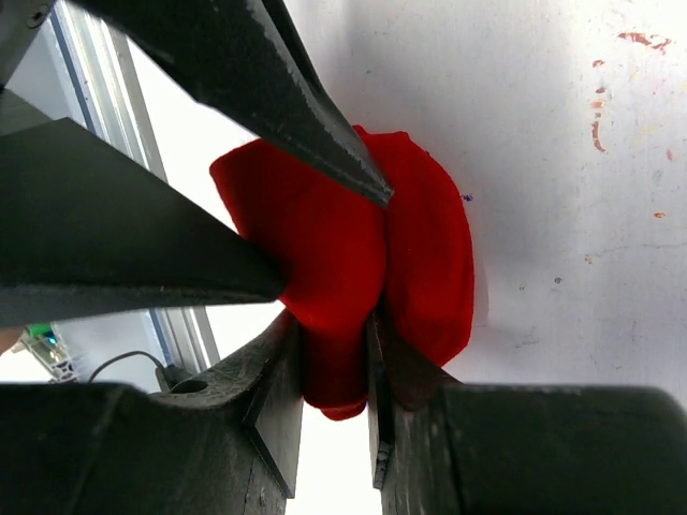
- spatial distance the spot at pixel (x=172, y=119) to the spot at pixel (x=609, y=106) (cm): 19
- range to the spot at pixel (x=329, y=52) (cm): 13
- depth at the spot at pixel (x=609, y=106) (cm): 9
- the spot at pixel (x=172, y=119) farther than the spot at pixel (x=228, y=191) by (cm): 10
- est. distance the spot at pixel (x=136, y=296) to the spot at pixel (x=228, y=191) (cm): 4
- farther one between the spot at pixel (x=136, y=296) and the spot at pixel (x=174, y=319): spot at pixel (x=174, y=319)
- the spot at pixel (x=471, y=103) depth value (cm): 11
